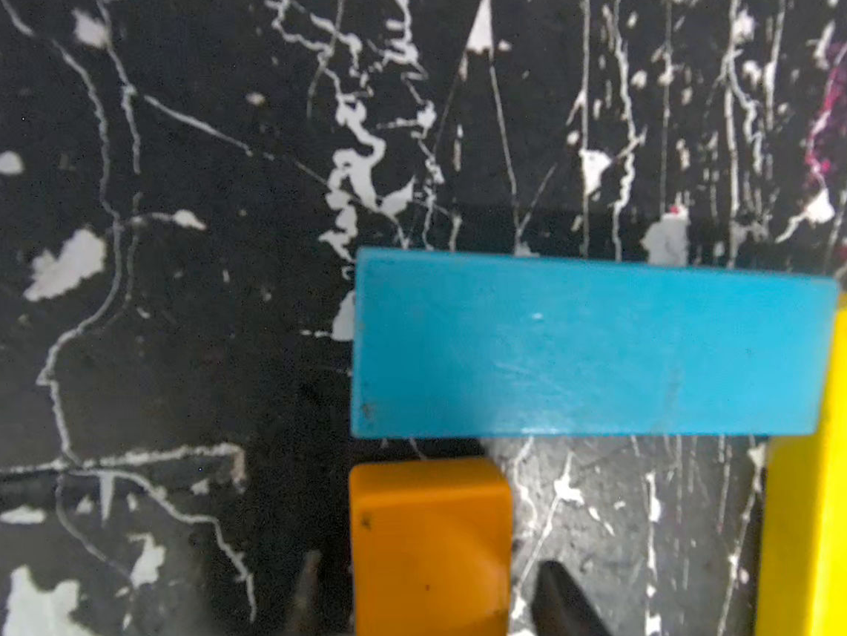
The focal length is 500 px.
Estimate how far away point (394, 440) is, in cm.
9.6
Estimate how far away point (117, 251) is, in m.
0.084
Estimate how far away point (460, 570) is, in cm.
8.0
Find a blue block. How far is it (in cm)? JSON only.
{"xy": [501, 346], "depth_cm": 8.2}
